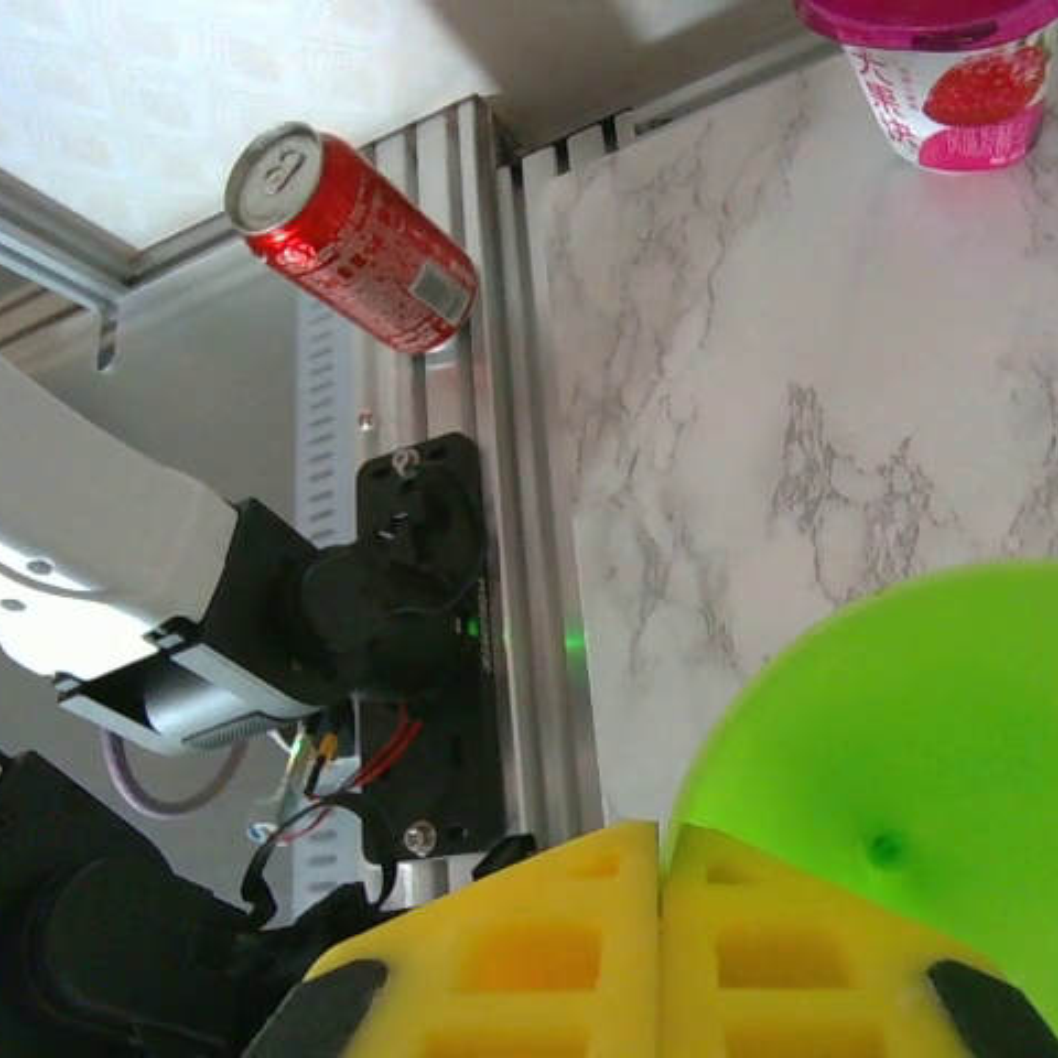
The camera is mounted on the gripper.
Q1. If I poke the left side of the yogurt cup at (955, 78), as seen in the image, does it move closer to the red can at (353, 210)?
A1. No.

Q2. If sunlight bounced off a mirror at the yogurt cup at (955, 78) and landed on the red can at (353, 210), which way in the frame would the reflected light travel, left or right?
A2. Left.

